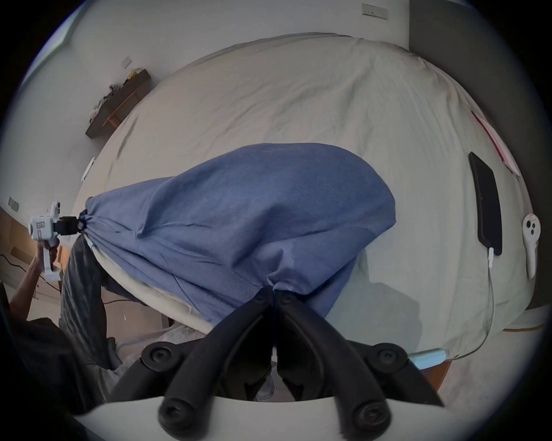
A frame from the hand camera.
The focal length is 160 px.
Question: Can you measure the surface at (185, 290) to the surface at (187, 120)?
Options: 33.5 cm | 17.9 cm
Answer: 33.5 cm

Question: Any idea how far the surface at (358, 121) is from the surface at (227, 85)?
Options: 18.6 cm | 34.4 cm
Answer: 34.4 cm

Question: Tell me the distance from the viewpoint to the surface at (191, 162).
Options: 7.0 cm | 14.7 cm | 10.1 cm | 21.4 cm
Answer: 21.4 cm

